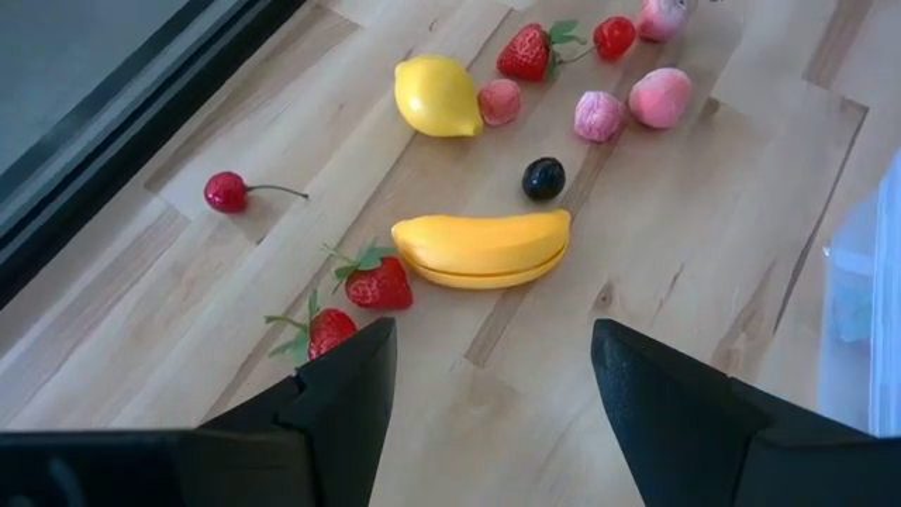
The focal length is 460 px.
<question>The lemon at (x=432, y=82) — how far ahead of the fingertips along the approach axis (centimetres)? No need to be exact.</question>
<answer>Still 17 cm.</answer>
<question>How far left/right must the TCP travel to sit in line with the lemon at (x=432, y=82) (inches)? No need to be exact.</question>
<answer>About 1 in left.</answer>
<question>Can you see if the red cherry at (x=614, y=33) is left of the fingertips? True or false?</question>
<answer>false</answer>
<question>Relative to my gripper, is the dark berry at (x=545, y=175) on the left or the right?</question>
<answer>Right.</answer>
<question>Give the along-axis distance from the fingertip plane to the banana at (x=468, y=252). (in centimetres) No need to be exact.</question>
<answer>Close to 12 cm.</answer>
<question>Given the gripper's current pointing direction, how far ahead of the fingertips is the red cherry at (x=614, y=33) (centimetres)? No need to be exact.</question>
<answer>22 cm more.</answer>
